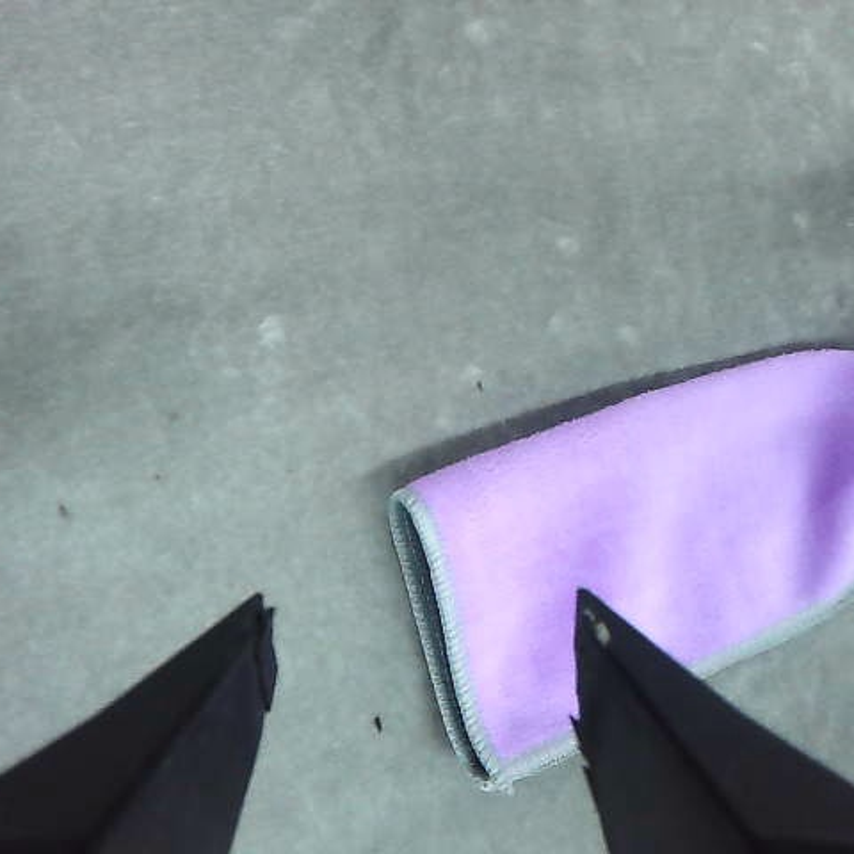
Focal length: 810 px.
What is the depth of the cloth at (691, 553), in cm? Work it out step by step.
Physical size ≈ 11.6 cm
Edge pixels: (629, 398), (734, 659)
Apparent size = sqrt((734 - 629)^2 + (659 - 398)^2) = 281 px
Depth = focal length * physical size / apparent size = 810 * 11.6 / 281 = 33.4 cm
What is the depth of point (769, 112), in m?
0.38
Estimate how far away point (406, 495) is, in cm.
27.0
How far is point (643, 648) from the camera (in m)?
0.11
